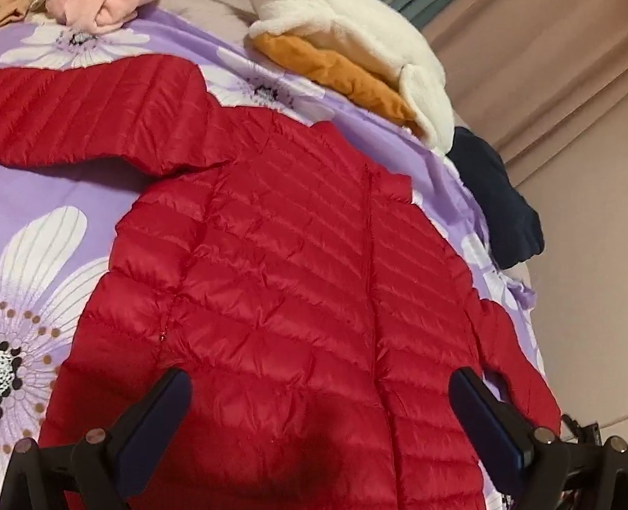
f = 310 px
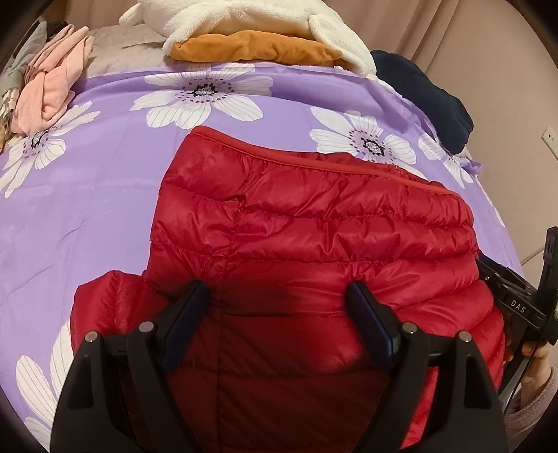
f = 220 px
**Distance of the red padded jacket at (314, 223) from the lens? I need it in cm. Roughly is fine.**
That's 14 cm.

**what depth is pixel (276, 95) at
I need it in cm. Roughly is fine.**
32 cm, roughly.

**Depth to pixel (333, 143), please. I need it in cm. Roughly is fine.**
Roughly 30 cm from the viewpoint.

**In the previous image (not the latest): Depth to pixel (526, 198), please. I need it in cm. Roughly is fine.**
134 cm, roughly.

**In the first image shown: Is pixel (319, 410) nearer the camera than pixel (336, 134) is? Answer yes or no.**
Yes

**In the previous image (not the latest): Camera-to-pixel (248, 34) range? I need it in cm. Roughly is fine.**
The camera is 44 cm from pixel (248, 34).

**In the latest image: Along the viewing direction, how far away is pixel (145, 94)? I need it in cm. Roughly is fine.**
I'd estimate 27 cm.

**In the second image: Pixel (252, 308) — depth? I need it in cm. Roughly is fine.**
Its depth is about 11 cm.

